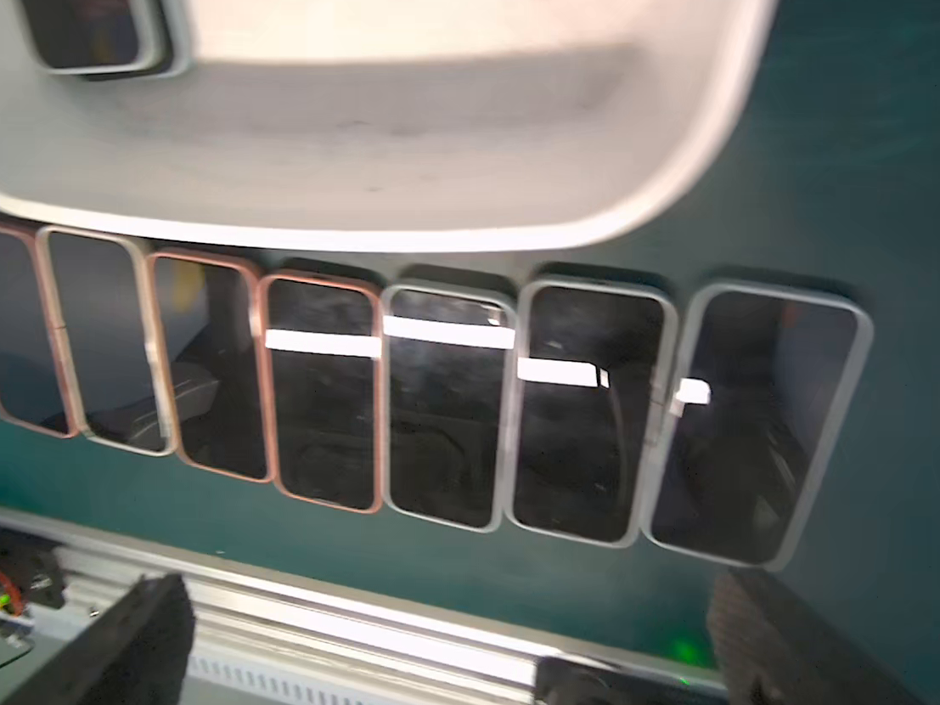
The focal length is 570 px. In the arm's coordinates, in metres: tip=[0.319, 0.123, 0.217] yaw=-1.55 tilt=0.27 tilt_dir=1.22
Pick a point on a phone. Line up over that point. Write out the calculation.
Phone: at (320, 340)
Spot straight below the gripper: (558, 258)
Offset right in the image ≈ -0.130 m
Offset up in the image ≈ -0.054 m
Image right, in the arm's axes = (cos(yaw), sin(yaw)) = (cos(-1.55), sin(-1.55)) = (0.021, -1.000)
Image up, in the arm's axes = (-sin(yaw), cos(yaw)) = (1.000, 0.021)
Move = offset right · image right + offset up · image up = -0.130 · (0.021, -1.000) + (-0.054) · (1.000, 0.021) = (-0.057, 0.129) m
Goal = tip + move = (0.319, 0.123) + (-0.057, 0.129) = (0.262, 0.252) m
Length of the move = √((-0.057)² + 0.129²) = 0.141 m
Lined up already (within 0.02 m)? 0.141 ≥ 0.02, so no
